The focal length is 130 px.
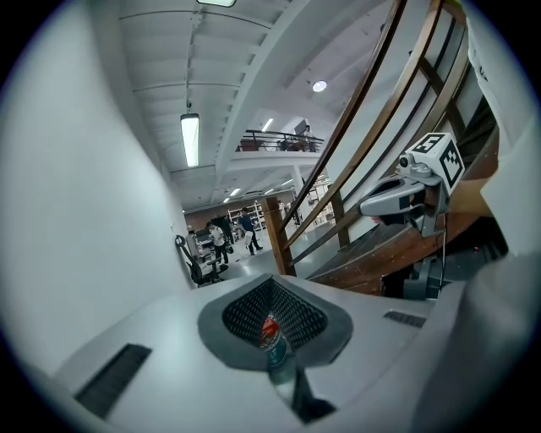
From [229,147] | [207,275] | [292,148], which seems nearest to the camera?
[207,275]

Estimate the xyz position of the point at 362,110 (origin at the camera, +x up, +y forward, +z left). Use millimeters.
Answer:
(1501, 1286, -1322)

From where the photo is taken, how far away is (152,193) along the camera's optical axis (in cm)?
115.7

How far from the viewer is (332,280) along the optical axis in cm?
102.3

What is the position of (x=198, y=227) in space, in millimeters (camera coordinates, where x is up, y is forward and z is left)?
(-708, 6088, 3750)

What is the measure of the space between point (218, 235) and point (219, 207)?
294.5 cm

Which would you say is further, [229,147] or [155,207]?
[229,147]

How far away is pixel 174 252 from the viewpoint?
1.485 metres

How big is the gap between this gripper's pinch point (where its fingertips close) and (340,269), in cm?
108.0

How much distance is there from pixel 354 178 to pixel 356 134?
0.693 meters

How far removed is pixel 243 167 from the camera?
3.202m

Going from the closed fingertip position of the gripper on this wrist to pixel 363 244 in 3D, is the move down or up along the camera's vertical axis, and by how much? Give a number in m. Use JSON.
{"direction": "down", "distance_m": 0.252}

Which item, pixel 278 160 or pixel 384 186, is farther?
pixel 278 160

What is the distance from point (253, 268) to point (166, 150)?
2.847m

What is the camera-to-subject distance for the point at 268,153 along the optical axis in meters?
3.566

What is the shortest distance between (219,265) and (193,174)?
87.24 inches

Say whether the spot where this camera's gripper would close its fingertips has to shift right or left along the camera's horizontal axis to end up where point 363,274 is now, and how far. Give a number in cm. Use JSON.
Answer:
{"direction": "right", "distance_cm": 66.3}

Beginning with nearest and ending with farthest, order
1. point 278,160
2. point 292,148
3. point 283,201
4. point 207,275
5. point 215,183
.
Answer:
point 207,275, point 278,160, point 215,183, point 292,148, point 283,201

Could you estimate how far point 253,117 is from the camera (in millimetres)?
1400

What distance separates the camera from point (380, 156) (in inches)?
52.97

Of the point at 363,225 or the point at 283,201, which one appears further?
the point at 283,201

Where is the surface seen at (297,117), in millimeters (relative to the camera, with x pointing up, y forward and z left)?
(4461, 5007, -1232)

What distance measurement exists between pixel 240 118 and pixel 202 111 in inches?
19.79

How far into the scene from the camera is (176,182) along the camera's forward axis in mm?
3078

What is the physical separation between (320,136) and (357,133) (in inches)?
204.42

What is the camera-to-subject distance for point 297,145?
15.942ft

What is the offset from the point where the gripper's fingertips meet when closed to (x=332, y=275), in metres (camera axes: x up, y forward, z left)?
(-0.494, 0.902, -0.548)
